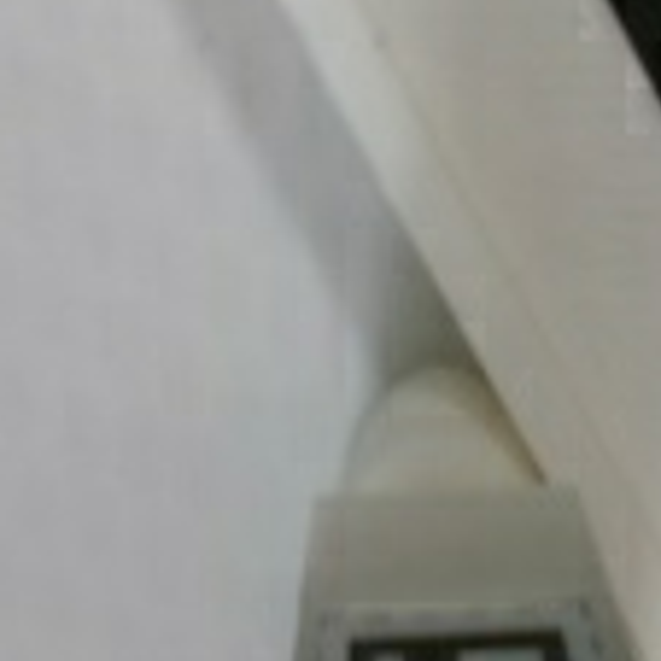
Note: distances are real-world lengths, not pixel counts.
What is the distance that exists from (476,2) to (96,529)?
0.263 feet

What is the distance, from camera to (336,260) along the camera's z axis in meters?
0.142

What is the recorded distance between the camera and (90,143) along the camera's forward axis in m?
0.146

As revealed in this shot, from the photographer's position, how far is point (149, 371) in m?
0.148

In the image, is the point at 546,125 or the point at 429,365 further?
the point at 429,365

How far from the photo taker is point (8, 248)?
0.150 meters

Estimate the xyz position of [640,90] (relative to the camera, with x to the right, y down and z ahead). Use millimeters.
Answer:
(37, -16, 107)

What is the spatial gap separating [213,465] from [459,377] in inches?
1.58

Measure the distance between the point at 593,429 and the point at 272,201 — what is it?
55 mm

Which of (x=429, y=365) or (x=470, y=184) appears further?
(x=429, y=365)

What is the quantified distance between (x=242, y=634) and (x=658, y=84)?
0.080 m

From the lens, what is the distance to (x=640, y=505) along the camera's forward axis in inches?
4.40

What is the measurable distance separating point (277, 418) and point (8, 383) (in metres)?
0.043

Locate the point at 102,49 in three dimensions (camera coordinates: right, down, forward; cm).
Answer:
(-3.4, -2.4, 14.5)

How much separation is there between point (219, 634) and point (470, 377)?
1.88 inches

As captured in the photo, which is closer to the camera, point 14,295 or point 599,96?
point 599,96

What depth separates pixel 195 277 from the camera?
146mm

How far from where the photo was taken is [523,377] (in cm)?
11.2

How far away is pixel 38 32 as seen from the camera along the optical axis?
0.146 meters

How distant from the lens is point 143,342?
148 millimetres

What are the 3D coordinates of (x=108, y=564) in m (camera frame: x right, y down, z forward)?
(-0.036, 0.021, 0.152)
